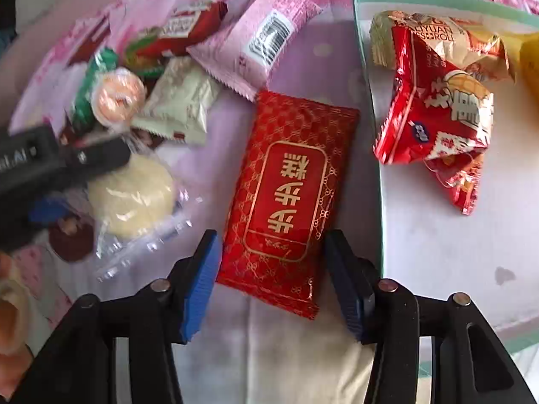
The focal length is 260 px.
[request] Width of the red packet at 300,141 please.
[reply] 5.1 centimeters
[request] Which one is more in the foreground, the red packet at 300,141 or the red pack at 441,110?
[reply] the red pack
